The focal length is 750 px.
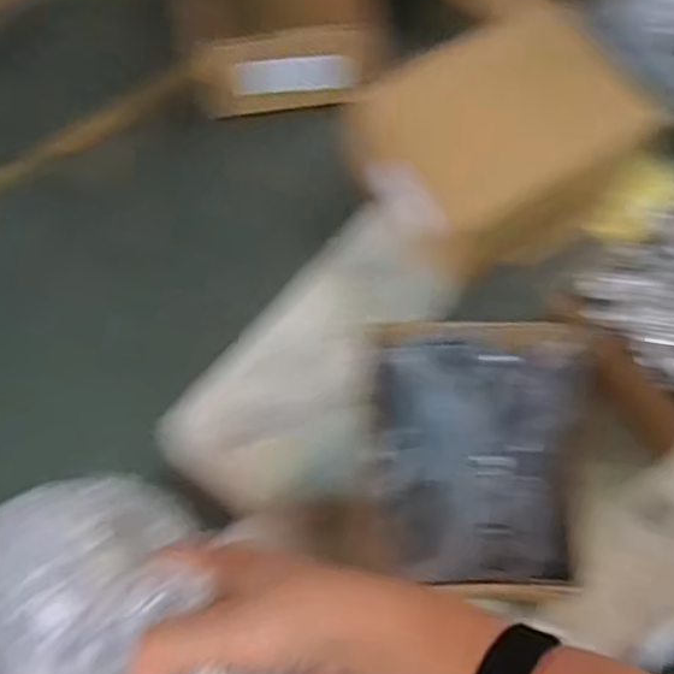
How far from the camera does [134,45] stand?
29.17 inches

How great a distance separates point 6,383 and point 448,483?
46.3 centimetres

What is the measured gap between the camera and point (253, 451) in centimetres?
60.7

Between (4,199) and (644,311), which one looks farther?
(4,199)

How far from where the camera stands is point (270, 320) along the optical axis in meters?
0.63

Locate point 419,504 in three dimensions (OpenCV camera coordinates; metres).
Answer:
(0.058, 0.114, 0.503)

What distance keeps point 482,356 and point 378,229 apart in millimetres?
157

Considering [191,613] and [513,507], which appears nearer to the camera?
[191,613]

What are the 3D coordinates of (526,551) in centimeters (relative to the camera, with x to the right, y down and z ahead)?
(12.9, 14.5, 49.2)

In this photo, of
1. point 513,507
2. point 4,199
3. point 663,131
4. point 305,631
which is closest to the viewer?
point 305,631

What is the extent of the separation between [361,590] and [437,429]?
7.57 inches

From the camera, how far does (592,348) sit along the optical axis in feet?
1.68

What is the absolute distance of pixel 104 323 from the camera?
2.619 feet

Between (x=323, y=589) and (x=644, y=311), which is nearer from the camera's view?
(x=323, y=589)

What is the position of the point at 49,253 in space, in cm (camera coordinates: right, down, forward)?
(-26.7, -7.7, 75.6)

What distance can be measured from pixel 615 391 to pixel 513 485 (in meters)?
0.10

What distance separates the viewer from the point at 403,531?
50.0 centimetres

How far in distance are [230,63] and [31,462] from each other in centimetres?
42.9

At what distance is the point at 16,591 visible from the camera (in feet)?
1.23

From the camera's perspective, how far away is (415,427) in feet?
1.67

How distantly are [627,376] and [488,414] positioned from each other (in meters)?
0.10

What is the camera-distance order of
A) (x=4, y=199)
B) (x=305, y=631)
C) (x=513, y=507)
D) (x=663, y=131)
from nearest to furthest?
(x=305, y=631) < (x=513, y=507) < (x=663, y=131) < (x=4, y=199)

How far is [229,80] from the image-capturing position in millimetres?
680
